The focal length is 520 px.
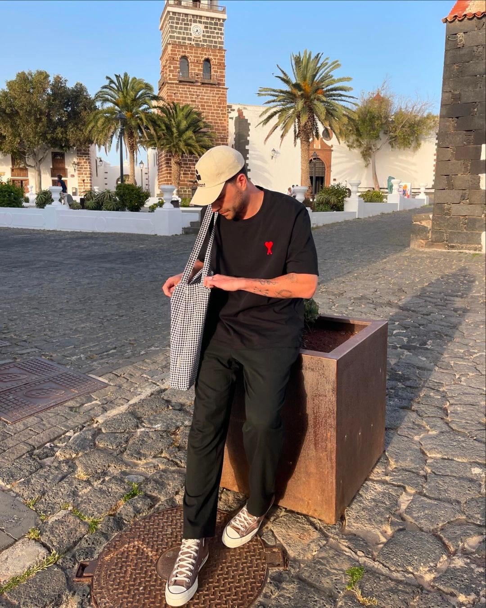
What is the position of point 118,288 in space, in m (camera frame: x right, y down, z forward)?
(-2.01, -0.24, 8.36)

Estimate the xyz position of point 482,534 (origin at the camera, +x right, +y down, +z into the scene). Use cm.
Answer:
(114, 110, 247)

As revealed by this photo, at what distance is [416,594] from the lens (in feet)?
6.87

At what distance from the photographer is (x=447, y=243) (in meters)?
13.5

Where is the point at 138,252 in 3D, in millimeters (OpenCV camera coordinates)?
(-2676, -1318, 13258)

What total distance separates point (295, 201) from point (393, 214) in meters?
25.8

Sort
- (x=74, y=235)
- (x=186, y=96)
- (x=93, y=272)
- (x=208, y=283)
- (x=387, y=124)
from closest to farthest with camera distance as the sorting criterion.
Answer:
(x=208, y=283) < (x=93, y=272) < (x=74, y=235) < (x=186, y=96) < (x=387, y=124)

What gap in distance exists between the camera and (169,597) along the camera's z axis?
200 cm

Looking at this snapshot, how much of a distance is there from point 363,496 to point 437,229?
12.1 meters

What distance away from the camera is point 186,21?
36000mm

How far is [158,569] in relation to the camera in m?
2.22

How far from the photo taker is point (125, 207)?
20.2 m

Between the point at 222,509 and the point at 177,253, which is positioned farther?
the point at 177,253

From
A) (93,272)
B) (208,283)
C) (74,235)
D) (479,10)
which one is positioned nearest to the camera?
(208,283)

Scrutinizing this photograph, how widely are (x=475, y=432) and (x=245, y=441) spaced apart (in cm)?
199

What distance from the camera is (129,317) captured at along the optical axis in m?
6.50

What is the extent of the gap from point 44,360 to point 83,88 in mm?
39535

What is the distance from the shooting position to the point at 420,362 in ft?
16.0

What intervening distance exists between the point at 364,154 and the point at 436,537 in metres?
44.1

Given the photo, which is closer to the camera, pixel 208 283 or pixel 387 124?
pixel 208 283

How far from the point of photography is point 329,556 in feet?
7.58

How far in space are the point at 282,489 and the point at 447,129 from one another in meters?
12.5

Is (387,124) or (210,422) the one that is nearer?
(210,422)
